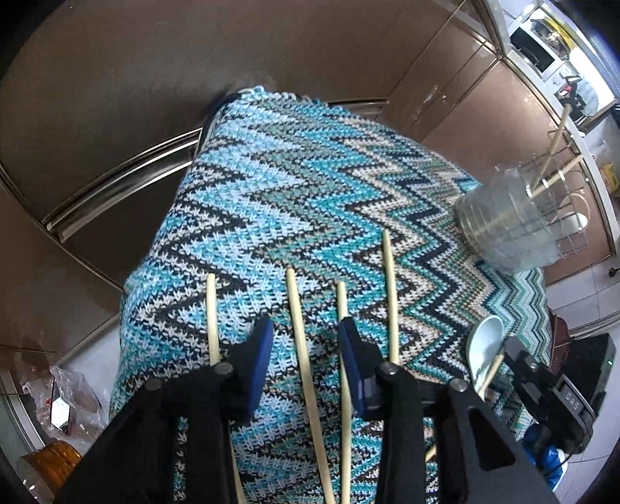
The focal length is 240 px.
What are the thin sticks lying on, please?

A zigzag-patterned knitted cloth.

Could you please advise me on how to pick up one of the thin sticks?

Grip it gently near the middle.

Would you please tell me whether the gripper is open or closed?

The gripper is open, with a clear gap between its fingers.

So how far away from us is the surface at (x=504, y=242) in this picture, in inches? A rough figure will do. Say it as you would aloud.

seven inches

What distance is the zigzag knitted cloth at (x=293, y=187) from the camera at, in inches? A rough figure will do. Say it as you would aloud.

six inches

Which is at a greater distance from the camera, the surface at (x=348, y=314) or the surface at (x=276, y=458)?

the surface at (x=348, y=314)

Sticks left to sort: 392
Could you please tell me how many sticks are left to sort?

There are 392 sticks left to sort.

